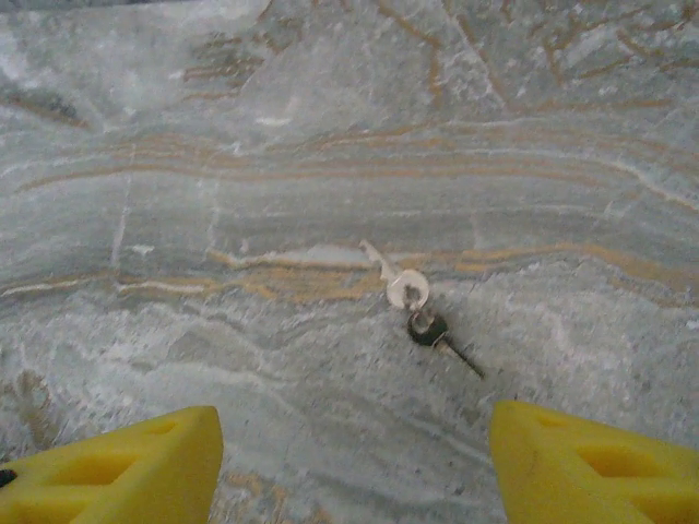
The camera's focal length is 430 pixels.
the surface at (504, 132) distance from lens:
15 cm
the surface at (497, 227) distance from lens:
14 cm
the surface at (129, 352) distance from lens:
16 cm
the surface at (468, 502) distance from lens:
13 cm
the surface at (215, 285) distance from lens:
16 cm
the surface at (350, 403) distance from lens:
14 cm
